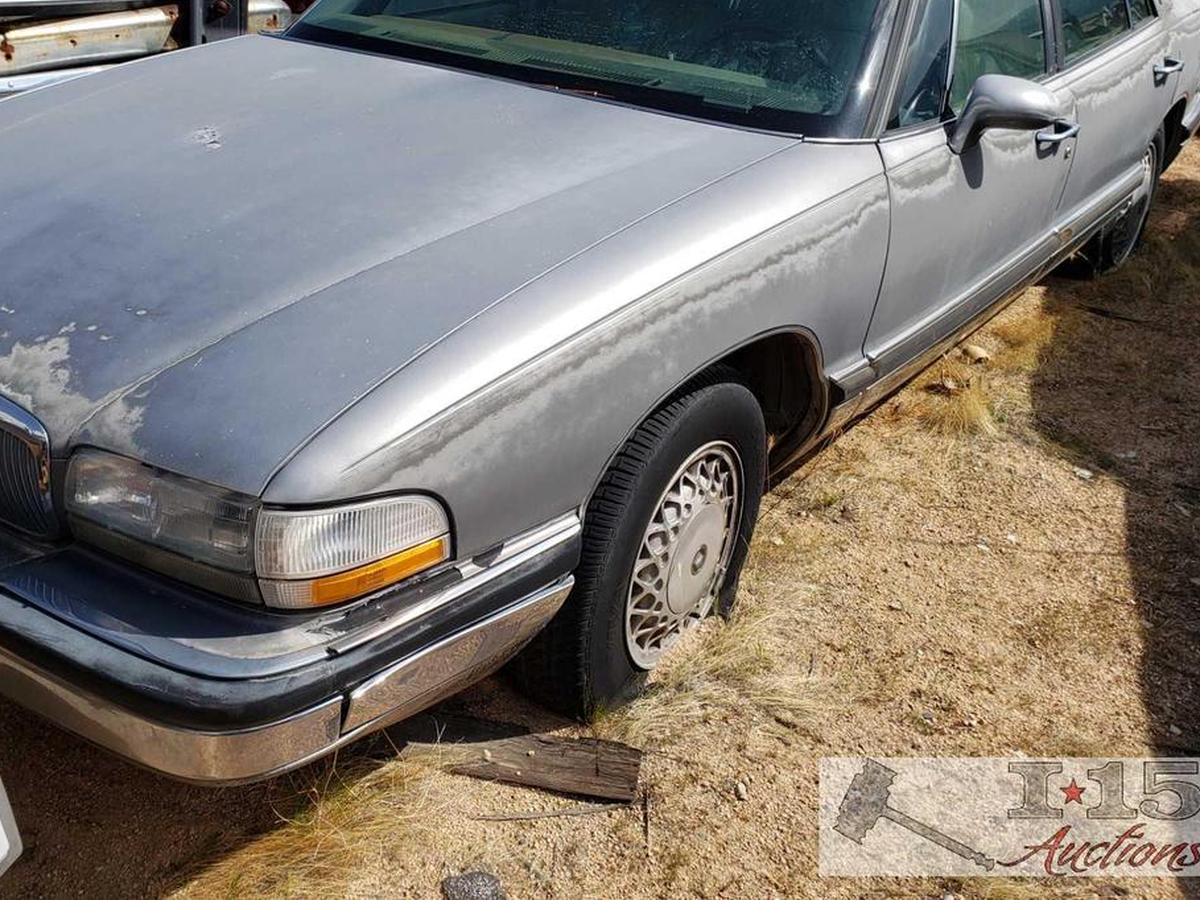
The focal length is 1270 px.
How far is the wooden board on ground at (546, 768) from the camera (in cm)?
246.3
